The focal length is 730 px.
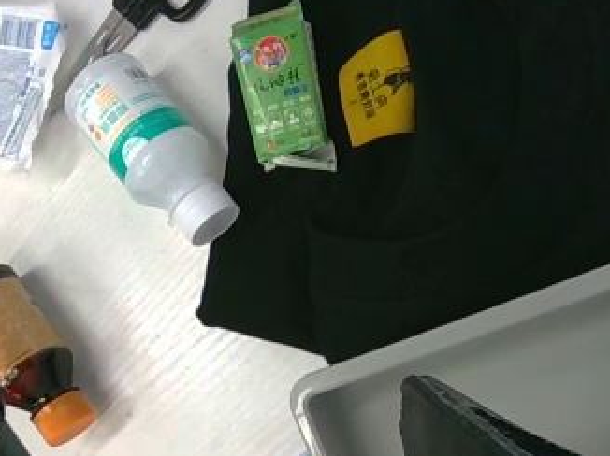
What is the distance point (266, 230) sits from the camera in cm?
35.0

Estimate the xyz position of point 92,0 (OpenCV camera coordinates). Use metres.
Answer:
(-0.119, -0.126, 0.410)

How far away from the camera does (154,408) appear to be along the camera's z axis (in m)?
0.369

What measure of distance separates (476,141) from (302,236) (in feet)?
0.285

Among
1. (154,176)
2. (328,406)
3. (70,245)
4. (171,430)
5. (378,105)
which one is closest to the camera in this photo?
(328,406)

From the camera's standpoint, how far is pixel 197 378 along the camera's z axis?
1.196 ft

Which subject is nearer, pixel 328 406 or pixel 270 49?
pixel 328 406

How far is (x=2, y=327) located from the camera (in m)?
0.354

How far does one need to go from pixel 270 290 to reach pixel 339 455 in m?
0.089

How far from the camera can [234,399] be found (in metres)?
0.358

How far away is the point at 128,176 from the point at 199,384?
110 millimetres

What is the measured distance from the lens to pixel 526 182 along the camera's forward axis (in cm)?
29.8

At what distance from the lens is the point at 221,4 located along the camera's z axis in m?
0.387

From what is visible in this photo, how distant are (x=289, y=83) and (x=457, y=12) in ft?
0.244

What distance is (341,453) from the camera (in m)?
0.289

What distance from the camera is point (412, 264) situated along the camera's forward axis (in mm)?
302

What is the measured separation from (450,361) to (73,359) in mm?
204

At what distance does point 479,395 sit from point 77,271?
219mm

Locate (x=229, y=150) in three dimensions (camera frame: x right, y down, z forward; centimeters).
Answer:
(-3.8, -3.8, 36.4)

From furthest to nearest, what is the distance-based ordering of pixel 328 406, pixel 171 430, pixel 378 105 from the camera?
1. pixel 171 430
2. pixel 378 105
3. pixel 328 406

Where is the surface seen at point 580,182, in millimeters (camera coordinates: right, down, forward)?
(104, -16, 297)
